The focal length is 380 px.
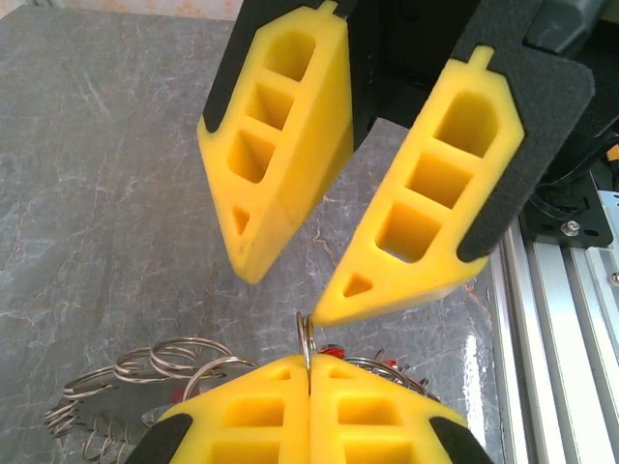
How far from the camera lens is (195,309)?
291mm

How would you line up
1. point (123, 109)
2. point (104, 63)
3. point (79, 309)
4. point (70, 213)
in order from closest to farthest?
point (79, 309)
point (70, 213)
point (123, 109)
point (104, 63)

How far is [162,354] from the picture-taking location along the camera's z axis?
0.27m

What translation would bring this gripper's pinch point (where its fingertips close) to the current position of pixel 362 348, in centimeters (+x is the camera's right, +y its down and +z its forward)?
(4.0, 4.8, 17.7)

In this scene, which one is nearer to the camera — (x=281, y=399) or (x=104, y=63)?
(x=281, y=399)

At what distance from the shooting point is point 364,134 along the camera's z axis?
13.2cm

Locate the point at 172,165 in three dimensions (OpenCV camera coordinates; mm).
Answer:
(-135, -68, 386)

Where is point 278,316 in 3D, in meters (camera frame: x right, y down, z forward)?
(-0.020, 0.063, 0.287)

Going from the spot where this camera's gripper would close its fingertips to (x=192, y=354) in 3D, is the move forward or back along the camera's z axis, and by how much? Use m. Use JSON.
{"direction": "forward", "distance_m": 0.168}

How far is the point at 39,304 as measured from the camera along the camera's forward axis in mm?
294

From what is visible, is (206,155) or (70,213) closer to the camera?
(206,155)

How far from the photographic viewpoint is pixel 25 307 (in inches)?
11.55

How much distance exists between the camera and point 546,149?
6.9 cm

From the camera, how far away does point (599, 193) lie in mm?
345

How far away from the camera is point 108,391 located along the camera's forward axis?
10.06 inches

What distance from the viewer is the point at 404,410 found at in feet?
0.22

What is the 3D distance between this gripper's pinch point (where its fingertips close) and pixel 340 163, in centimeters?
6.4

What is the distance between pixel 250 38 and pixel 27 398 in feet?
0.94

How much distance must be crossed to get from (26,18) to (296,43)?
72.6 cm

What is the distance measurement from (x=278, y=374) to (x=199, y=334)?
21.4 centimetres

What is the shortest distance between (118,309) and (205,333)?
7.3 cm

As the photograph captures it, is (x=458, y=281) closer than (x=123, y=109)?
Yes

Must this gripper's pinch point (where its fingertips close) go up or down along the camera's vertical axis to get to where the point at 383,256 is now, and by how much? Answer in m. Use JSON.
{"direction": "up", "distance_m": 0.030}

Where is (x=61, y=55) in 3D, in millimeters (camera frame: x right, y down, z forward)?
(-338, -246, 522)

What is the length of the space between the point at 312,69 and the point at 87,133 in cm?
42.2

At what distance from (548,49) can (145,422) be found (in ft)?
0.90

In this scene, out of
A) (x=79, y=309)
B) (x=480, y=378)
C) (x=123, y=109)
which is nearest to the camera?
(x=480, y=378)
